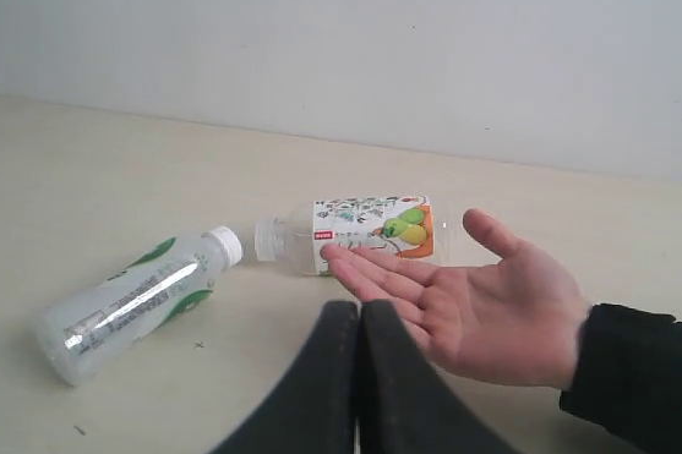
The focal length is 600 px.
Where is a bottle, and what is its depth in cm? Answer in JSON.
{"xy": [89, 328], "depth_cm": 46.0}
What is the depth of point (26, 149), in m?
0.85
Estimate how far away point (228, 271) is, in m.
0.60
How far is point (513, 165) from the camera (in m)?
0.76
